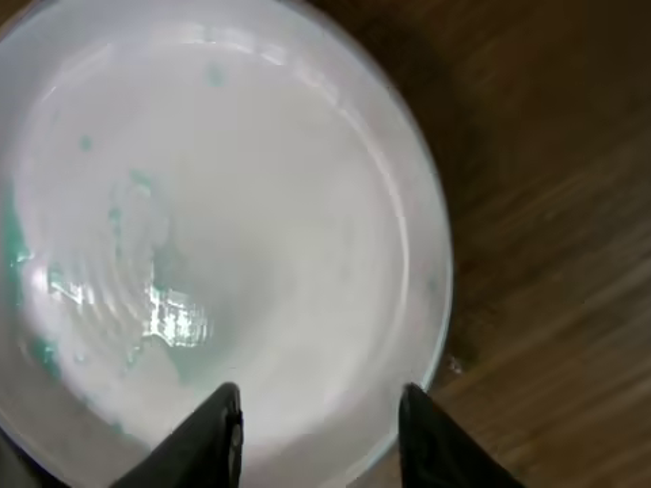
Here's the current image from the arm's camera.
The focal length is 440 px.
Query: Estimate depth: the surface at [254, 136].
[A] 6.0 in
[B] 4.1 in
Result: [A]
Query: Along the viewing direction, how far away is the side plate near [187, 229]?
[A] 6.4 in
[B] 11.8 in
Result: [A]
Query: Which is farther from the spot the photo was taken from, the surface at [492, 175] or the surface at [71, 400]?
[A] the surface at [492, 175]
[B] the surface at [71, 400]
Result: [B]
